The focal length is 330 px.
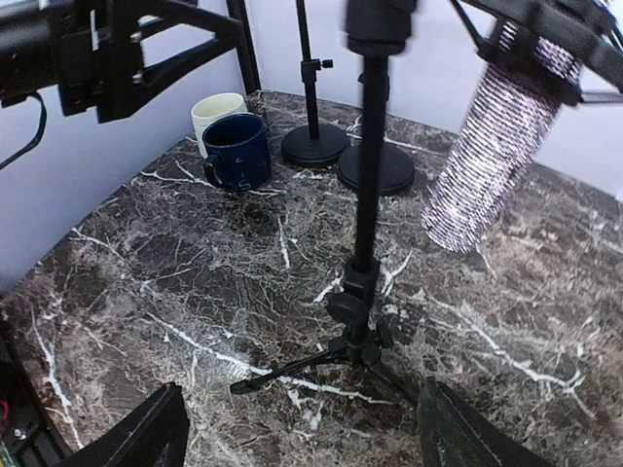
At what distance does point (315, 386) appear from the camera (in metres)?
0.282

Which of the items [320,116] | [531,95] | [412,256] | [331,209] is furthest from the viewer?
[320,116]

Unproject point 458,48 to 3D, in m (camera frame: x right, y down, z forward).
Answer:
(0.256, -0.305, 0.446)

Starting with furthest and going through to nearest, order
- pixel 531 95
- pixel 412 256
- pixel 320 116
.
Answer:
pixel 320 116
pixel 412 256
pixel 531 95

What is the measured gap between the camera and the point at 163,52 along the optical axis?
1.778 feet

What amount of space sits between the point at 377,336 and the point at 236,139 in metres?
0.364

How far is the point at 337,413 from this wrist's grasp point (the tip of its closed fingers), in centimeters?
20.2

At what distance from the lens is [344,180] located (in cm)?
45.6

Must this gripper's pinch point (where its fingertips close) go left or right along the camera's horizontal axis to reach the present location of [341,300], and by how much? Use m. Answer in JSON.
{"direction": "right", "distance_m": 0.020}

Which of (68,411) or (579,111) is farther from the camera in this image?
(579,111)

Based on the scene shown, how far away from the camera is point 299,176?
0.489m

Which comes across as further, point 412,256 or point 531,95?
point 412,256

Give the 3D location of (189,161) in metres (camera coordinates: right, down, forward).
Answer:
(-0.198, -0.127, 0.551)

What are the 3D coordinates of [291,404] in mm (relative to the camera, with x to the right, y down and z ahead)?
(-10, 152, 274)

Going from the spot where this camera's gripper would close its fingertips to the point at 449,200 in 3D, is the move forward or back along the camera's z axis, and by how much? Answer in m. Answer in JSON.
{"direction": "forward", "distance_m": 0.061}

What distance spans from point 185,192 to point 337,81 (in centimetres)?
38.1

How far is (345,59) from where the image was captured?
58.8 centimetres

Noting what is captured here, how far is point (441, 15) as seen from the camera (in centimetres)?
42.3

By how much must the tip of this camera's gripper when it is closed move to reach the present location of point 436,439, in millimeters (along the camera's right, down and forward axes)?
(40, 9, -12)

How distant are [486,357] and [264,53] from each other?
28.85 inches

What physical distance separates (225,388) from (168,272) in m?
0.170

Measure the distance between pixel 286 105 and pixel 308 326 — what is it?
489 mm

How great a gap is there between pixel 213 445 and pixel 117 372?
0.452ft

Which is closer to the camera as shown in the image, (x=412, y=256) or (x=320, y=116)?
(x=412, y=256)

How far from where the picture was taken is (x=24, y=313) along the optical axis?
1.186 ft

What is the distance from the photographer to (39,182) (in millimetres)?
432

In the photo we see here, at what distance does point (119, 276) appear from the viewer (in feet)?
1.290
